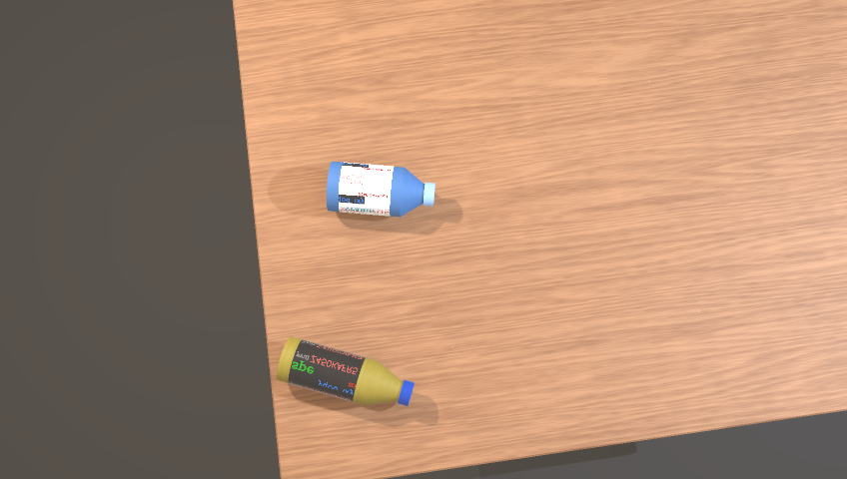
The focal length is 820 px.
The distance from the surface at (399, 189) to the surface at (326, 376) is 0.244 m.
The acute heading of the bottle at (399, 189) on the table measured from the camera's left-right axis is 5 deg.
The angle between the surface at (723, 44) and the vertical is 90 deg.
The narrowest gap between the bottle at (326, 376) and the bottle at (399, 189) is 0.165 m.
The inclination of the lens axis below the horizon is 77 deg.
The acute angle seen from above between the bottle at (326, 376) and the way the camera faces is 74 deg.
